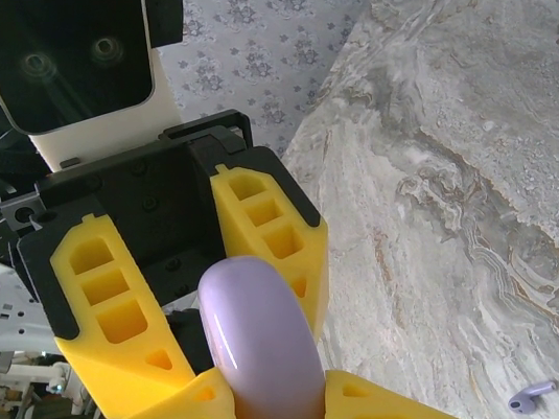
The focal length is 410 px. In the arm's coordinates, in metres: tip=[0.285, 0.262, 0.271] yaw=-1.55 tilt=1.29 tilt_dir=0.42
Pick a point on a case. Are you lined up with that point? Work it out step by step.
Case: at (259, 349)
Spot straight below the gripper: (281, 393)
Error right in the picture ≈ 0.015 m (measured in the arm's xy plane; from this camera angle, the point appears left of the landing spot)
Error up in the picture ≈ 0.002 m
Picture right, in the arm's axes = (cos(yaw), sin(yaw)) = (cos(-1.55), sin(-1.55)) = (0.021, -1.000)
Picture up, in the arm's axes = (-sin(yaw), cos(yaw)) = (1.000, 0.021)
Move = error right × picture right + error up × picture up = 0.015 × (0.021, -1.000) + 0.002 × (1.000, 0.021) = (0.002, -0.015) m
Goal = tip + move = (0.285, 0.262) + (0.002, -0.015) = (0.287, 0.247) m
Length of the move = √(0.002² + (-0.015)²) = 0.015 m
Lined up (within 0.02 m)? 0.015 < 0.02, so yes
